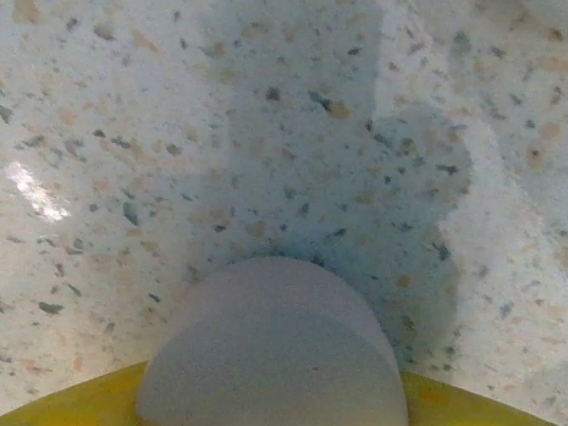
Question: which one closer to camera, the spot at 65,344 or the spot at 258,341?
Answer: spot at 258,341

Question: What's the camera depth reading for the pale pinkish rounded case at 271,374 (cm)? Leave out the unit.
Answer: 6.6

Question: Find the depth of the spot at 334,4. (in cm) Leave out the unit.
Answer: 7.3

Question: What's the distance from my viewpoint to the spot at 354,331 (cm)? Leave out the unit.
Answer: 6.8

Question: What distance separates the spot at 506,36 from the camera (cm)? Leave out the unit.
Answer: 7.4

Question: Estimate depth: the spot at 92,192. (in cm) Leave out the unit.
Answer: 8.2

